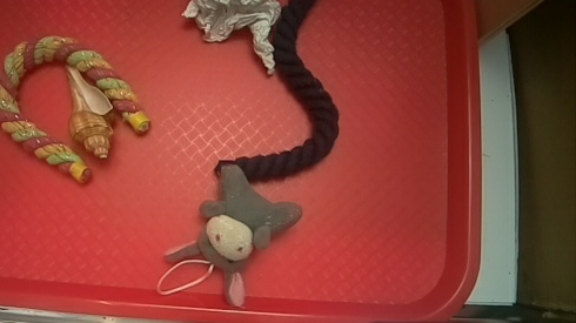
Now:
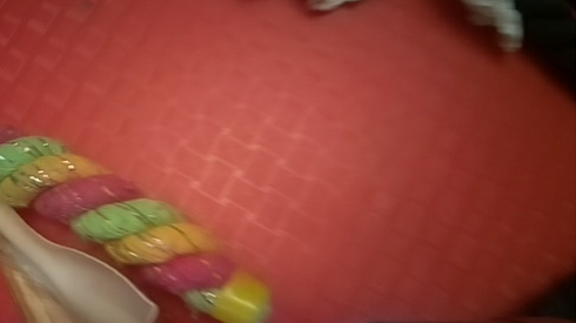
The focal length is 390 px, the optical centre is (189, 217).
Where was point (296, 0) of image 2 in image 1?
[200, 35]
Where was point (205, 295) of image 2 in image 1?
[129, 114]
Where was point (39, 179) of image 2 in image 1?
[92, 63]
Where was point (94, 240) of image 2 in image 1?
[102, 87]
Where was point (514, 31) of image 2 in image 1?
[271, 67]
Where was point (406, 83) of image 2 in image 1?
[226, 75]
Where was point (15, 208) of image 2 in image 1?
[80, 71]
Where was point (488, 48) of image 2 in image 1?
[264, 72]
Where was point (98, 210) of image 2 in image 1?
[106, 78]
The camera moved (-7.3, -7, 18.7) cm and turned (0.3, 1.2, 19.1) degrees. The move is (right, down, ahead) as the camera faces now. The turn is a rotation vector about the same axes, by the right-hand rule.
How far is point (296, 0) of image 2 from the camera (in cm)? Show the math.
In image 1: (200, 35)
Lens distortion: too large to triangulate
Depth by eye ≈ 10.6 cm
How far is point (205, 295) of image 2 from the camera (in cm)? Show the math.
In image 1: (129, 114)
Lens distortion: small
With the camera's turn undone = (129, 114) rotated by (-0.3, -1.2, -19.1) degrees = (91, 142)
Parallax in y = 142 - 295 = -153 px
Pixels from centre = 142 - 217 = -75 px
Depth = (focal length * move down - pixels from centre * move ahead) / parallax = (390 * (-7) - (-75) * 18.7) / (-153) = (-2730 - (-1402.5)) / (-153) = -1327.5 / (-153) = 8.7 cm
